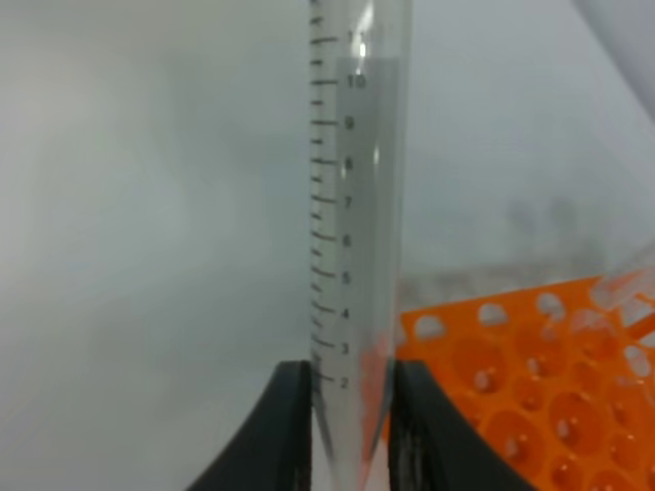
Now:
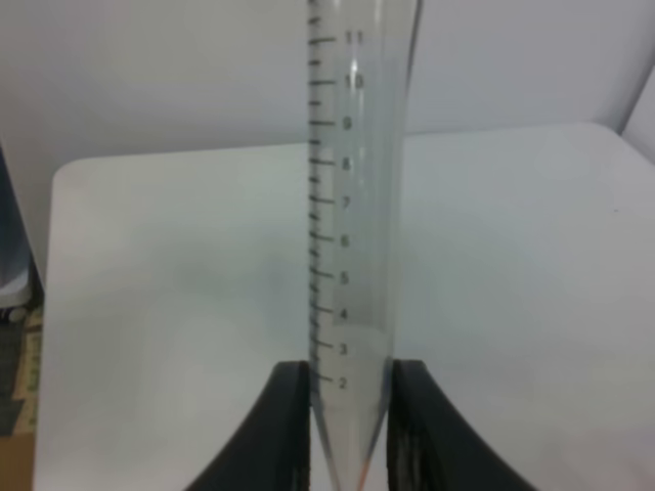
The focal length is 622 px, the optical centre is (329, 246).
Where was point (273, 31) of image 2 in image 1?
out of view
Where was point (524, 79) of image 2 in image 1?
out of view
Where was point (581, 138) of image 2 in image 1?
out of view
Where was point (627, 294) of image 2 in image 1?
[467, 64]
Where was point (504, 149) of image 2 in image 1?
out of view
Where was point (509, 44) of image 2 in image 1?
out of view
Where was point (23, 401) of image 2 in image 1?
out of view
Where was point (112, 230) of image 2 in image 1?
out of view
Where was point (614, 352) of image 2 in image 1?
[442, 118]
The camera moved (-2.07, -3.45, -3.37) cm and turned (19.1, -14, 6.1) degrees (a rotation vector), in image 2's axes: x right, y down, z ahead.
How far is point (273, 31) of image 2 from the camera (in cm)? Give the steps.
Match in image 1: out of view, so can't triangulate
Estimated depth ≈ 54.2 cm
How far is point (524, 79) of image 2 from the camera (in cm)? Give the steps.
Match in image 1: out of view, so can't triangulate
Estimated depth ≈ 63.6 cm
